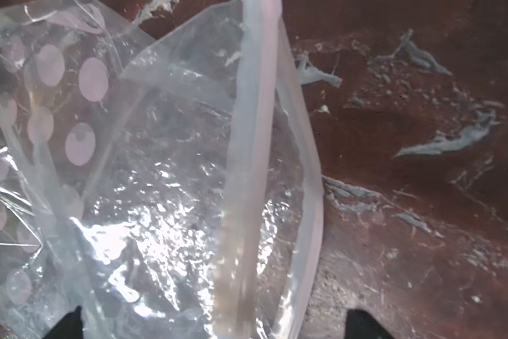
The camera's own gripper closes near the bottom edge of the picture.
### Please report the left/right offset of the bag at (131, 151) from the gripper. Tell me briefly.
Just about 5.1 cm to the left.

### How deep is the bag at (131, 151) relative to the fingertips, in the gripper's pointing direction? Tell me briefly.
11.4 cm along the approach axis.

